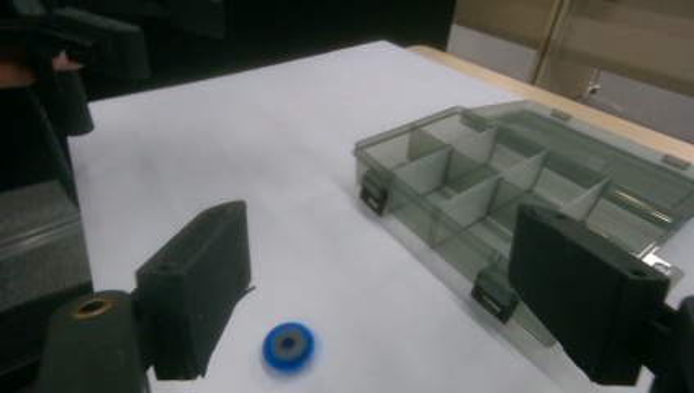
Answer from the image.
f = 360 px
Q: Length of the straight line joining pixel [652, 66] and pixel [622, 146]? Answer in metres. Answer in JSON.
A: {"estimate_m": 1.244}
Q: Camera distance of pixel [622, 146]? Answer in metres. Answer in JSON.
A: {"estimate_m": 0.362}
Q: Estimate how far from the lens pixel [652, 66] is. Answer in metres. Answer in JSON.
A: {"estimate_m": 1.236}
